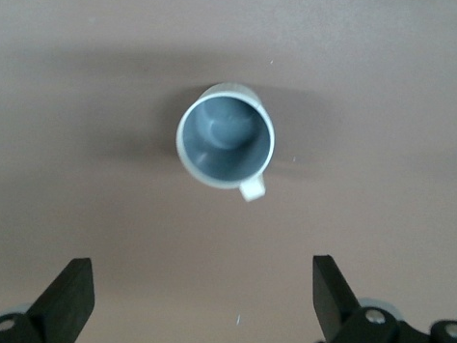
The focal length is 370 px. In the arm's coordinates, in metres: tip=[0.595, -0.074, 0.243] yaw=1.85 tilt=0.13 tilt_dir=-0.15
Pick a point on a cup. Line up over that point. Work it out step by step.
Cup: pixel (225, 138)
Spot straight below the gripper: (228, 129)
Error right in the picture: about -0.004 m
Error up in the picture: about -0.010 m
Picture right, in the arm's axes = (cos(yaw), sin(yaw)) = (cos(1.85), sin(1.85)) = (-0.276, 0.961)
Picture up, in the arm's axes = (-sin(yaw), cos(yaw)) = (-0.961, -0.276)
Move = error right * picture right + error up * picture up = -0.004 * (-0.276, 0.961) + (-0.010) * (-0.961, -0.276) = (0.011, -0.001) m
Goal = tip + move = (0.595, -0.074) + (0.011, -0.001) = (0.606, -0.075) m
Distance to move = sqrt(0.011^2 + (-0.001)^2) = 0.011 m
Lined up before the move (within 0.02 m)? 0.011 < 0.02, so yes
